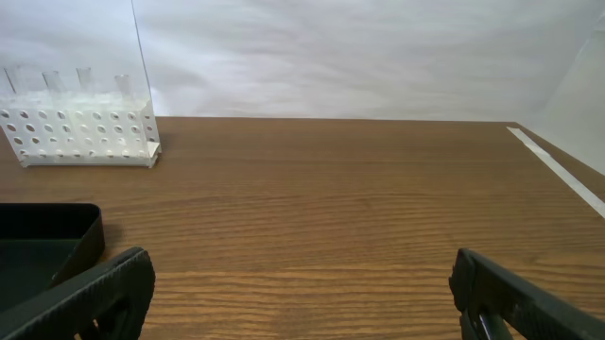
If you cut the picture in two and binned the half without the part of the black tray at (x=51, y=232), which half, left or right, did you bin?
right
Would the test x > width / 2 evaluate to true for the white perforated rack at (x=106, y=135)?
no
